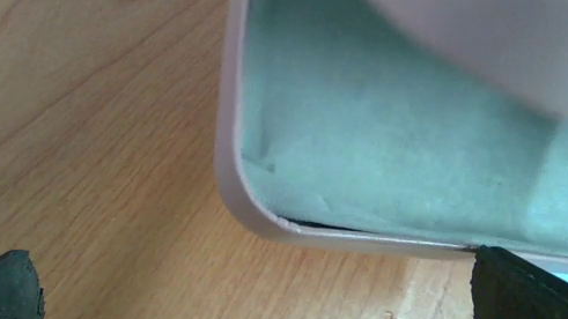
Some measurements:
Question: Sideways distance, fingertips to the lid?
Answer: From here, 1.6 in to the right.

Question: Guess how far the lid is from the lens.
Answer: The lid sits about 2.4 in away.

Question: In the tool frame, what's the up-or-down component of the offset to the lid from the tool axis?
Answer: You need 2.2 in up.

